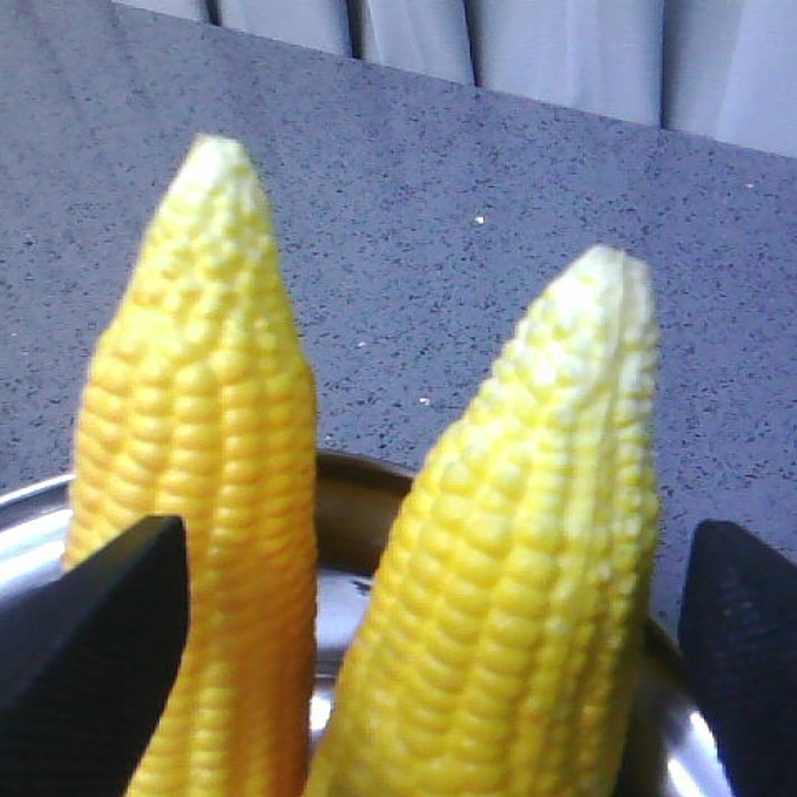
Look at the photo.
lateral delta fingertips to the corn near (198, 399)
[a] 3.7 centimetres to the right [b] 3.7 centimetres to the left
[b]

What's the approach distance from the fingertips to the corn near (198, 399)?
[a] 3.0 centimetres [b] 1.9 centimetres
[b]

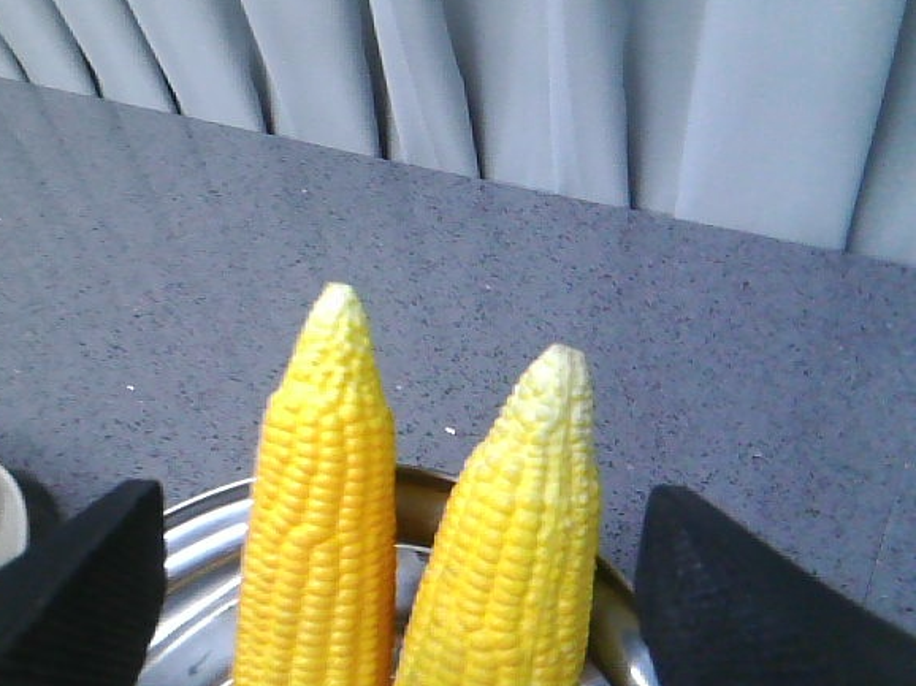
lateral delta fingertips to the corn near (498, 623)
[a] 2.4 centimetres to the left [b] 2.4 centimetres to the right
[b]

What's the approach distance from the fingertips to the corn near (498, 623)?
[a] 0.6 centimetres [b] 5.4 centimetres [c] 2.6 centimetres [d] 1.3 centimetres
[b]

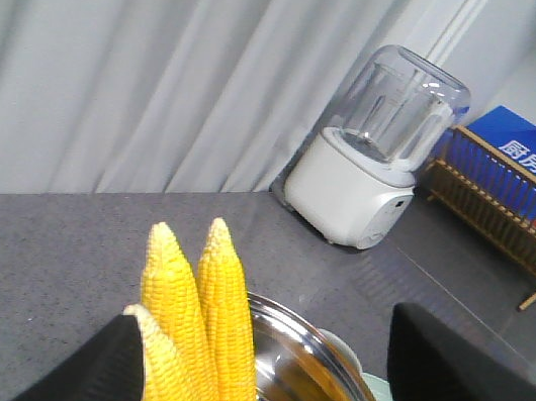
lateral delta fingertips to the cob near (219, 280)
[a] 3.3 centimetres to the right [b] 3.3 centimetres to the left
[b]

What's the approach distance from the fingertips to the cob near (219, 280)?
[a] 12.1 centimetres [b] 37.4 centimetres [c] 17.6 centimetres [d] 25.6 centimetres
[d]

